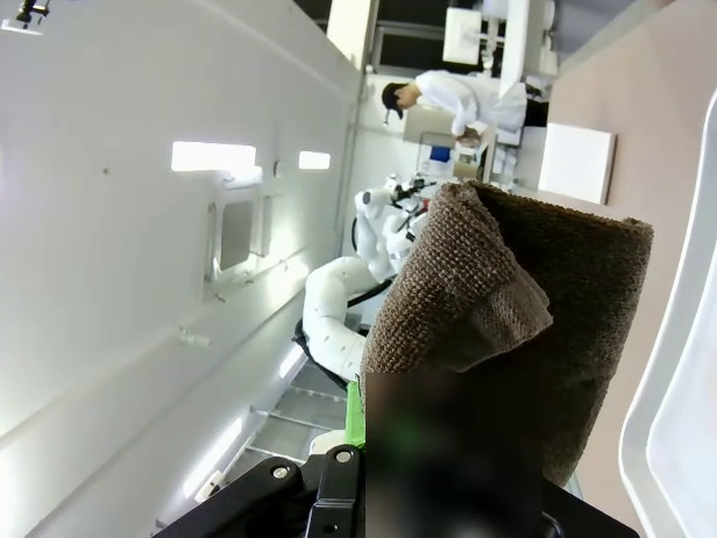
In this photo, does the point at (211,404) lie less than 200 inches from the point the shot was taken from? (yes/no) Yes.
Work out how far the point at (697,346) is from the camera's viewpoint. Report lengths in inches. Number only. 10.6
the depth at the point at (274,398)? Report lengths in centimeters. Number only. 413.8
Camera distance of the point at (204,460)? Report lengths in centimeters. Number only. 299.2
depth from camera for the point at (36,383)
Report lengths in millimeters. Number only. 1467
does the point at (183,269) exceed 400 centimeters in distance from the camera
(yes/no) No.
